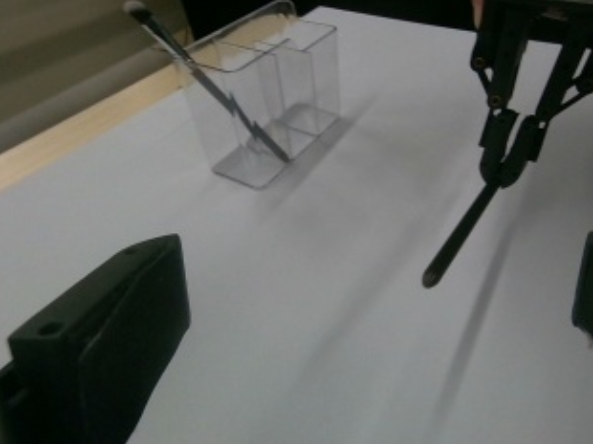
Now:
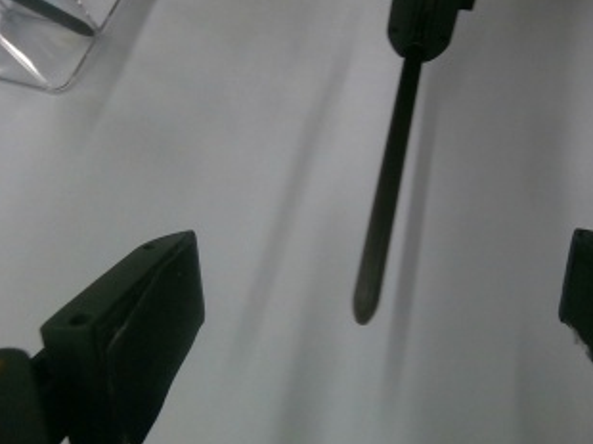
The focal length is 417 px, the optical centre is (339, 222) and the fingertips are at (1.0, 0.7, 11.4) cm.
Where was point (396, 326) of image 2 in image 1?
[457, 365]
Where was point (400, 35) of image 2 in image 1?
[487, 169]
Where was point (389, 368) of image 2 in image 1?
[444, 396]
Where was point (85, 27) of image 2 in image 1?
[285, 157]
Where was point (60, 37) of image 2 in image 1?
[267, 161]
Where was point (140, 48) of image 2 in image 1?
[315, 173]
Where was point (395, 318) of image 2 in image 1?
[457, 354]
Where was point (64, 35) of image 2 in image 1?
[270, 160]
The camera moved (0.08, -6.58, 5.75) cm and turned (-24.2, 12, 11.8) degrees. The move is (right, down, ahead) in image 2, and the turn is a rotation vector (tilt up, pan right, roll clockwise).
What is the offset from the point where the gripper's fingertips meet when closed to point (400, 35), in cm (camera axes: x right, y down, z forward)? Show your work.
In image 1: (487, 169)
Lens distortion: small
Without the rotation = (487, 169) rotated by (24.2, -12, -11.8) degrees = (375, -49)
Parallax in y = -49 - 35 = -84 px
Pixels from centre = -49 - 222 = -271 px
Depth = (focal length * move down - pixels from centre * move ahead) / parallax = (417 * (-6.58) - (-271) * 5.75) / (-84) = (-2743.86 - (-1558.25)) / (-84) = -1185.61 / (-84) = 14.1 cm
Right of the camera = (x - centre x) * depth / focal length = (400 - 339) * 14.1 / 417 = 2.1 cm
Down from the camera = (y - centre y) * depth / focal length = (35 - 222) * 14.1 / 417 = -6.3 cm
Offset = (right, down, depth) - fingertips = (2.1, -6.3, 14.1) - (1.0, 0.7, 11.4) = (1.1, -7.0, 2.7) cm
If I closed now, would that point be between the fingertips? no
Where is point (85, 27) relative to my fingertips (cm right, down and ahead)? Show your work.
In image 1: (285, 157)
Lens distortion: small
Without the rotation = (285, 157) rotated by (24.2, -12, -11.8) degrees = (136, -32)
Parallax in y = -32 - 27 = -59 px
Pixels from centre = -32 - 222 = -254 px
Depth = (focal length * move down - pixels from centre * move ahead) / parallax = (417 * (-6.58) - (-254) * 5.75) / (-59) = (-2743.86 - (-1460.5)) / (-59) = -1283.36 / (-59) = 21.8 cm
Right of the camera ≈ -13.5 cm
Down from the camera ≈ -10.3 cm
Offset = (right, down, depth) - fingertips = (-13.5, -10.3, 21.8) - (1.0, 0.7, 11.4) = (-14.5, -11.0, 10.4) cm
If I closed now, would that point be between the fingertips? no
